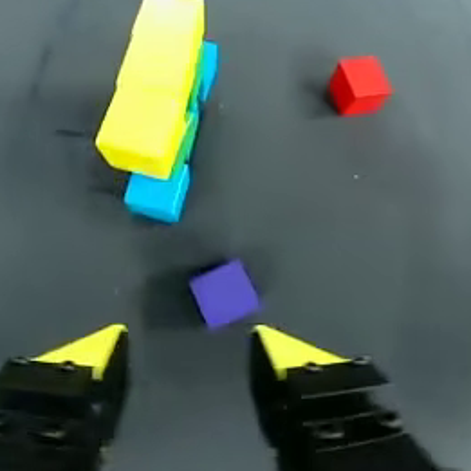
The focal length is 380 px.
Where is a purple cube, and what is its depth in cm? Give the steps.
Location: (226, 296)
Edge pixels: (199, 306), (250, 283)
Apparent size = sqrt((250 - 199)^2 + (306 - 283)^2) = 56 px
Real size: about 3.0 cm
Depth = focal length * real size / apparent size = 380 * 3.0 / 56 = 20.4 cm
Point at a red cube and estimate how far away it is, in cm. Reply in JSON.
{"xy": [358, 89], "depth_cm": 22.7}
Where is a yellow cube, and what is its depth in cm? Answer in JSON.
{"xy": [145, 123], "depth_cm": 16.0}
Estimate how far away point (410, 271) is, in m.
0.222
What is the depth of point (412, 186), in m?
0.238
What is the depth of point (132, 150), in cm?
15.7
